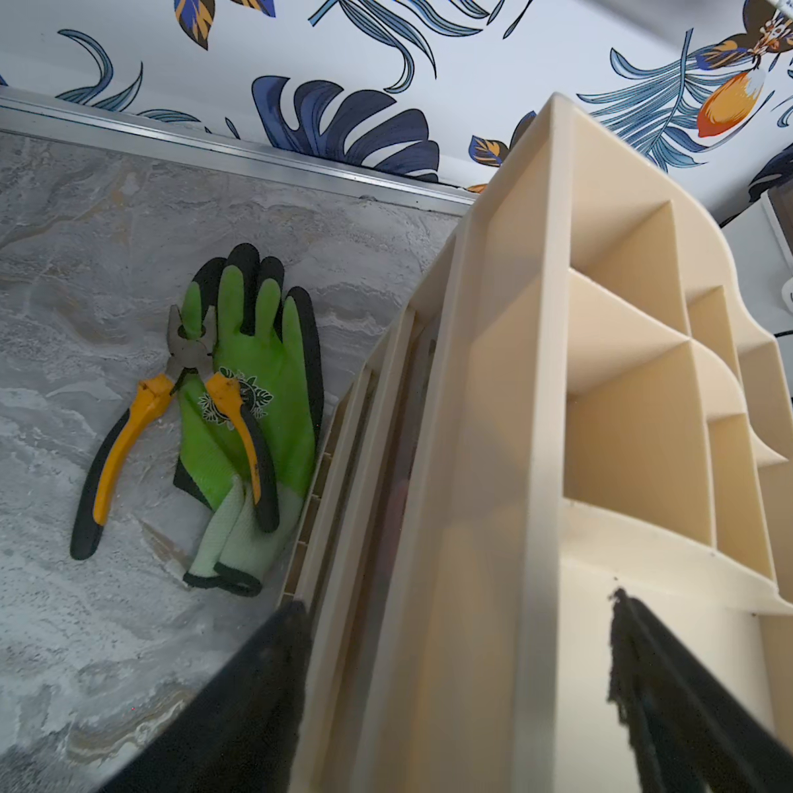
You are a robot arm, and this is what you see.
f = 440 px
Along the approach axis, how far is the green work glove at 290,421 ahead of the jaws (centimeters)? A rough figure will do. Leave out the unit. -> 22
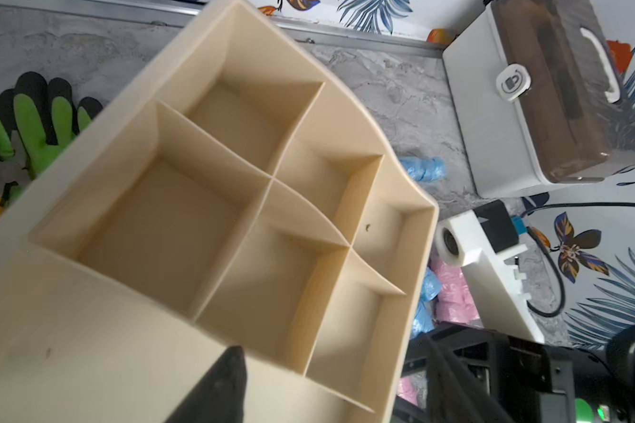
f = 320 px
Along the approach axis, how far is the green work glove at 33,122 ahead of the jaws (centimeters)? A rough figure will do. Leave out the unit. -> 24
